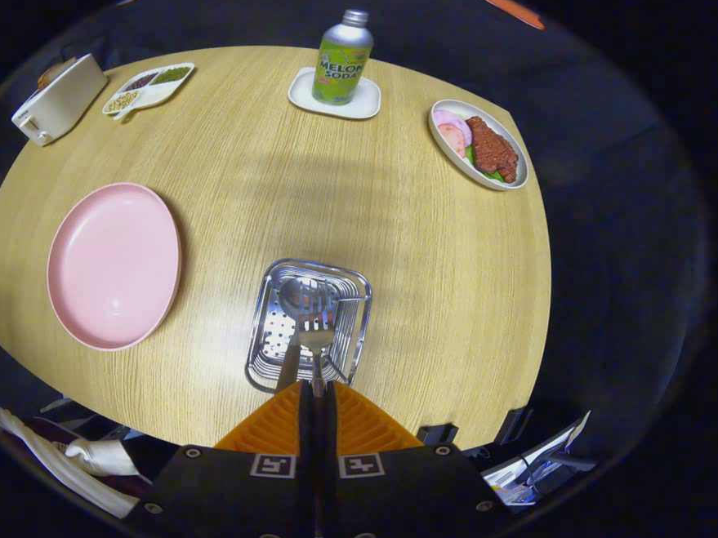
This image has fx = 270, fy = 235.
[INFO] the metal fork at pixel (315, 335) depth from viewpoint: 17.0 cm.
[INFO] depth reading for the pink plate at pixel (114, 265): 20.6 cm.
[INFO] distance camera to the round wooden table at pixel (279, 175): 28.6 cm.
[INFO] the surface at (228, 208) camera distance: 26.3 cm.
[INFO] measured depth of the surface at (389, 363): 27.4 cm.
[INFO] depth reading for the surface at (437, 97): 38.9 cm.
